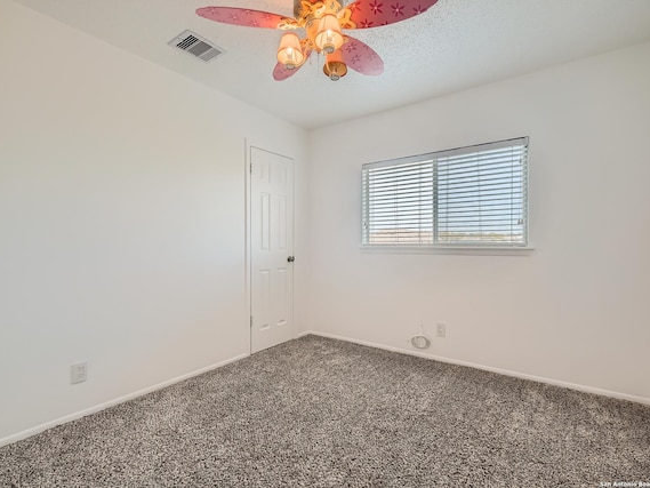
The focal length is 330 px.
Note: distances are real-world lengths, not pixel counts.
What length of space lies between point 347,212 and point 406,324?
1.32 m

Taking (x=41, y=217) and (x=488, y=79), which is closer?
(x=41, y=217)

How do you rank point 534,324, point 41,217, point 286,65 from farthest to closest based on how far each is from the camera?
point 534,324 → point 41,217 → point 286,65

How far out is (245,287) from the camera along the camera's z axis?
10.5ft

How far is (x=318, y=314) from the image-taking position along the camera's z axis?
3.85 meters

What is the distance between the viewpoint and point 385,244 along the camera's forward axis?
3.32 meters

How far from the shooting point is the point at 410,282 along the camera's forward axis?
3157 millimetres

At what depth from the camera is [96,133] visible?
7.16 feet

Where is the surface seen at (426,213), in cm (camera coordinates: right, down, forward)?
(97, -29, 308)

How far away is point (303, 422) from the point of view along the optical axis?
200cm

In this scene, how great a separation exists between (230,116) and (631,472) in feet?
11.7

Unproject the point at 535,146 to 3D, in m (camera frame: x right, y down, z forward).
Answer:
(1.63, -0.75, 2.49)

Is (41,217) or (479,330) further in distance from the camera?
(479,330)

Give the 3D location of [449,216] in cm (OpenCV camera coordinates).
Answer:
(113, -25, 294)

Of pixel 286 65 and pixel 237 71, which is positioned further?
pixel 237 71

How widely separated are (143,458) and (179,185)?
6.09 feet

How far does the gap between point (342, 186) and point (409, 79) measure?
4.32 feet

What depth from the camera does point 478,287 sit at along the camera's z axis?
2772 mm

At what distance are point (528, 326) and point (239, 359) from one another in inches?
98.9

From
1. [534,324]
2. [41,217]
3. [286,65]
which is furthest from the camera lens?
[534,324]

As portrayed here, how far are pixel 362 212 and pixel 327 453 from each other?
2323 millimetres

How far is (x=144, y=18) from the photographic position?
6.49ft

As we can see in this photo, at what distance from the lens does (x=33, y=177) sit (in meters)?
1.93
